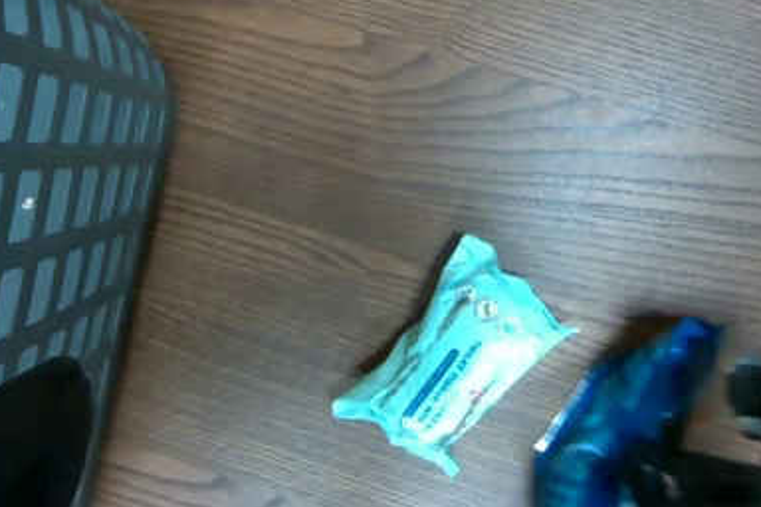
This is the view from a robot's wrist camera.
Input: The glossy blue Oreo snack packet at column 631, row 401 — how far ahead of the fingertips along the approach axis? Use mm. Roughly is fine. Digits only.
Output: 190
Input: The teal packet at column 486, row 331 — how far ahead of the fingertips along the approach axis? Use mm. Roughly is fine. Digits only.
Output: 210
Input: How far do the fingertips need to slide left or right to match up with the glossy blue Oreo snack packet at column 631, row 401? Use mm. Roughly is fine. Digits only. Use signs: + is left.
Output: -115
